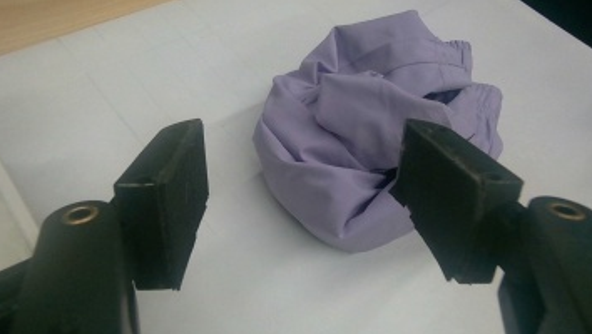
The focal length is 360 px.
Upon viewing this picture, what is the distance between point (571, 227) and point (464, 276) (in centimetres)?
2.4

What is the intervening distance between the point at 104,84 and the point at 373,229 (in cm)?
23.8

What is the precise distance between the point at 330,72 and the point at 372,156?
74 mm

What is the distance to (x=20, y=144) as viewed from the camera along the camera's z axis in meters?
0.247

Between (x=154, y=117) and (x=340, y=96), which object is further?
(x=154, y=117)

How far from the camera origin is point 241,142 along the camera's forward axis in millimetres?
288

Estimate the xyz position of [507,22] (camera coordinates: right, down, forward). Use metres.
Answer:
(0.266, -0.182, 0.464)

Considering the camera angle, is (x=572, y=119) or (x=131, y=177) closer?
(x=131, y=177)

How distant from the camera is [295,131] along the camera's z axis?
0.224m

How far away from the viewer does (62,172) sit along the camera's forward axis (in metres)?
0.243

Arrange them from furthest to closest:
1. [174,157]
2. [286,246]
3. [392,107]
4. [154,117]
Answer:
[154,117] → [286,246] → [392,107] → [174,157]

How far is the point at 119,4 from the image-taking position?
1.199 feet

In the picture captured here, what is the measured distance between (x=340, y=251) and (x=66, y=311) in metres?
0.219

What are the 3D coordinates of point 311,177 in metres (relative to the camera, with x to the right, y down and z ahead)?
(0.009, 0.007, 0.217)

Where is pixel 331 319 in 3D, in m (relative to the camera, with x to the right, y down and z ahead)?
(0.023, 0.098, 0.232)

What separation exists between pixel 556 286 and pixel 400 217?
0.545ft

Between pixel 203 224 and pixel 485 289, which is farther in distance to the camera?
pixel 485 289

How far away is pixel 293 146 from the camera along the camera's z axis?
22.2cm

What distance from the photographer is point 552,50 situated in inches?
17.73

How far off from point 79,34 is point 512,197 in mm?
353

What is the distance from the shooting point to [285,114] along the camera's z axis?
0.229 m

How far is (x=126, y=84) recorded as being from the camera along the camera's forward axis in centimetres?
29.4

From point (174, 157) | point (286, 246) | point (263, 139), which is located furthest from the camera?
point (286, 246)
